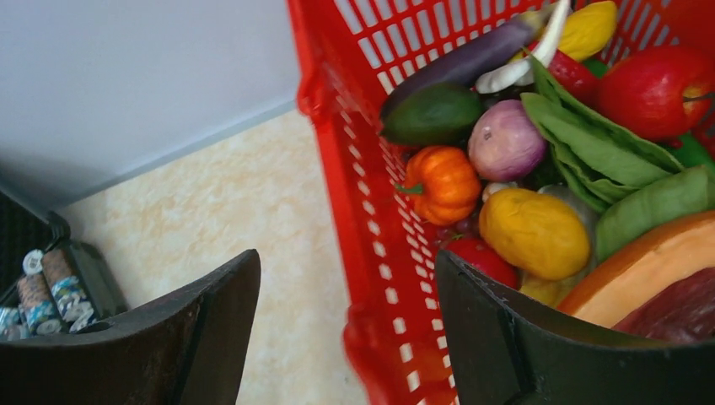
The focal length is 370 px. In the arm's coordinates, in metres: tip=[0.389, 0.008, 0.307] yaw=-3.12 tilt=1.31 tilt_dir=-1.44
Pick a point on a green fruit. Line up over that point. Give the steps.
Green fruit: pixel (432, 118)
Going straight down, the gripper lands at: (409, 299)
Error right in the image ≈ 0.023 m
Error up in the image ≈ 0.173 m
Image right, in the arm's axes = (cos(yaw), sin(yaw)) = (cos(-3.12), sin(-3.12)) = (-1.000, -0.022)
Image up, in the arm's axes = (-sin(yaw), cos(yaw)) = (0.022, -1.000)
Move = error right * image right + error up * image up = 0.023 * (-1.000, -0.022) + 0.173 * (0.022, -1.000) = (-0.019, -0.174) m
Target = tip + move = (0.389, 0.008) + (-0.019, -0.174) = (0.370, -0.166) m
Distance to move = sqrt((-0.019)^2 + (-0.174)^2) = 0.175 m
Lined up before moving (within 0.02 m)? 0.175 >= 0.02, so no
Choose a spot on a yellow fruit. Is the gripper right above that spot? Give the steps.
Yellow fruit: pixel (532, 229)
Going straight down, the gripper lands at: (409, 299)
Error right in the image ≈ 0.088 m
Error up in the image ≈ 0.054 m
Image right, in the arm's axes = (cos(yaw), sin(yaw)) = (cos(-3.12), sin(-3.12)) = (-1.000, -0.022)
Image up, in the arm's axes = (-sin(yaw), cos(yaw)) = (0.022, -1.000)
Move = error right * image right + error up * image up = 0.088 * (-1.000, -0.022) + 0.054 * (0.022, -1.000) = (-0.087, -0.056) m
Target = tip + move = (0.389, 0.008) + (-0.087, -0.056) = (0.302, -0.048) m
Distance to move = sqrt((-0.087)^2 + (-0.056)^2) = 0.103 m
Lined up (within 0.02 m)? 0.103 >= 0.02, so no
